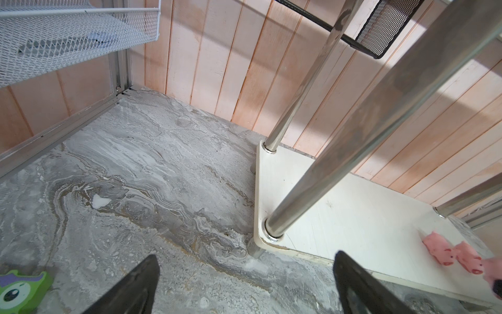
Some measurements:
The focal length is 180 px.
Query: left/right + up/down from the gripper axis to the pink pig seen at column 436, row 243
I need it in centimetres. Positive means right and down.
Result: 32.5, 16.5
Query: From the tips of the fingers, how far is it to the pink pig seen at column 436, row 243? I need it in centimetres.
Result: 39.2
